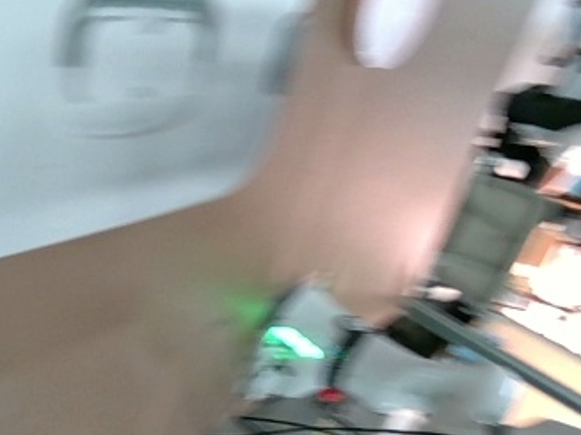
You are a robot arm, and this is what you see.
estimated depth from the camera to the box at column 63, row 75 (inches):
15.1
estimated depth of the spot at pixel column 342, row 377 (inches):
43.5
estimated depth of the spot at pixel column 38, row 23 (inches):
14.0
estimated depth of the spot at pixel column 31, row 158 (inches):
15.2
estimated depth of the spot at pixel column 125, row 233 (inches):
29.2
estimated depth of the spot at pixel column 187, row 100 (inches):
18.8
